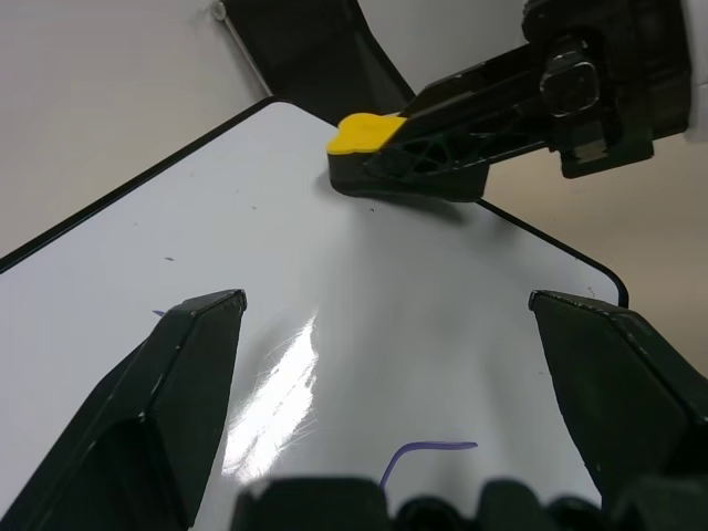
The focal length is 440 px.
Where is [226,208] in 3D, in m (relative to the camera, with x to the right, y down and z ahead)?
(-0.048, -0.022, 0.165)

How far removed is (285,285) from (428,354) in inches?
2.09

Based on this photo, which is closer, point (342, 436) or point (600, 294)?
point (342, 436)

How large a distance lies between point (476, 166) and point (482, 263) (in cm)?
4.5

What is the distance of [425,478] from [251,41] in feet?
2.92

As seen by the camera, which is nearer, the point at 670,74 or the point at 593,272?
the point at 670,74

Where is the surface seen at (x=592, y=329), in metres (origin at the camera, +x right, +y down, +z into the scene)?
(0.044, 0.011, 0.079)

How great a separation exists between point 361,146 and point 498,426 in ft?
0.36

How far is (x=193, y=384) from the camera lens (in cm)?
7.1

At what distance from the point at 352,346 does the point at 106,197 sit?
9.9cm

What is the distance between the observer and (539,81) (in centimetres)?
12.4

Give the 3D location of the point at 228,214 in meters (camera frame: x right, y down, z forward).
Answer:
(-0.047, -0.020, 0.163)

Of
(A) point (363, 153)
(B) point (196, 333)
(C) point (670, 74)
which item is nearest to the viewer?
(B) point (196, 333)

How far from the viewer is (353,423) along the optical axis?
12.2 centimetres

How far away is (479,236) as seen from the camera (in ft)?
0.61

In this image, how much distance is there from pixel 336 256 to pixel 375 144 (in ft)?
0.15

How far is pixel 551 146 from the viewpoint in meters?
0.14

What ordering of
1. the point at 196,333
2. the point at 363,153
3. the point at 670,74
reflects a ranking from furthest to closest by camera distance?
1. the point at 363,153
2. the point at 670,74
3. the point at 196,333

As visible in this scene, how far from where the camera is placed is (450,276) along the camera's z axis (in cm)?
17.1

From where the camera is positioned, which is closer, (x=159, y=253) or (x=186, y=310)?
(x=186, y=310)

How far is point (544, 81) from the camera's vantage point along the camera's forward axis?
0.12 meters

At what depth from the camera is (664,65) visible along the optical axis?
0.375 feet

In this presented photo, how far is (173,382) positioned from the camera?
2.55 inches
